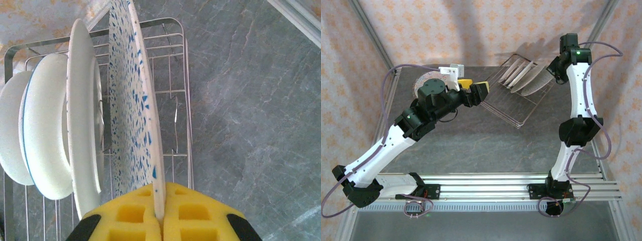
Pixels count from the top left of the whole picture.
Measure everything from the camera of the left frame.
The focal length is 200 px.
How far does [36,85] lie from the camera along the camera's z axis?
202mm

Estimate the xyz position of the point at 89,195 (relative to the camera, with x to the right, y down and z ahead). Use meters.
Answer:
(-0.066, 0.069, 0.175)

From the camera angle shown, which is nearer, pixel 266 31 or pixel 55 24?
pixel 266 31

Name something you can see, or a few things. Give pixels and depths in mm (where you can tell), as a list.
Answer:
- rack (181, 100): 358 mm
- speckled plate (131, 126)

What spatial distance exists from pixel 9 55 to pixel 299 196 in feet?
1.729

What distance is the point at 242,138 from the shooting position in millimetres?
329

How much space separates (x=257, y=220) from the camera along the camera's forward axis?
1.056ft

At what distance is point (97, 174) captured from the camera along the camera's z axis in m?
0.196

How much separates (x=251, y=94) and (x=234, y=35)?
104 millimetres

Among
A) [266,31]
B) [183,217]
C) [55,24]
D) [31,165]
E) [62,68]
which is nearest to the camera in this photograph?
[183,217]

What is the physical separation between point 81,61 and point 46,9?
0.767 ft

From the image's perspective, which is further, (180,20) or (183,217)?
(180,20)

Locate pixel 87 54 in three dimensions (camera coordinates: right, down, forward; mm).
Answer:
(-75, -66, 197)

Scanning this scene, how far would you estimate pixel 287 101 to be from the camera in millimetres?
312

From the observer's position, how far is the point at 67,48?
1.345 feet

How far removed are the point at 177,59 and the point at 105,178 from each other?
275 mm

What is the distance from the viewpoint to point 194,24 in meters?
0.353

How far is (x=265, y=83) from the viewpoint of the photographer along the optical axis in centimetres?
32.1
